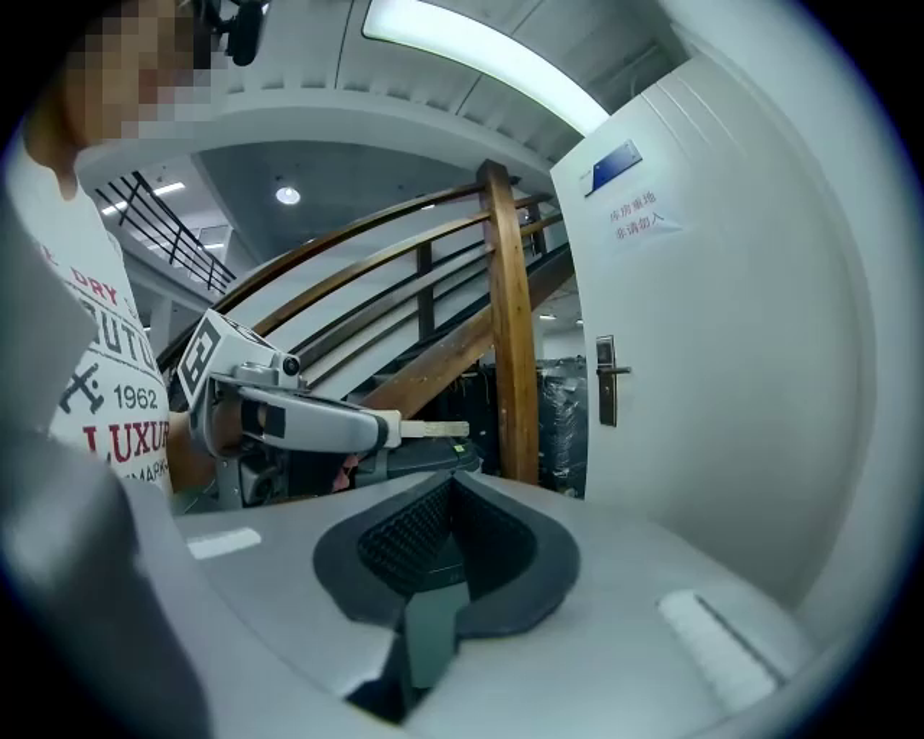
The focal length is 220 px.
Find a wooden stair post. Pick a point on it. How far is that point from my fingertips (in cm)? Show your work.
Where the fingertips would meet: at (447, 469), depth ≈ 10.7 cm
Wooden stair post: at (511, 313), depth ≈ 108.0 cm
Ahead = object depth − fingertip depth = 108.0 − 10.7 = 97.3 cm
Right of the fingertips ≈ 26.5 cm
Down from the fingertips ≈ -32.5 cm
Straight-line distance = √(ahead² + right² + down²) = √(97.3² + 26.5² + (-32.5)²) = 106.0 cm
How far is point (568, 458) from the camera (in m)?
1.446
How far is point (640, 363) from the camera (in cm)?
62.9
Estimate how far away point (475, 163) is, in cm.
112.7
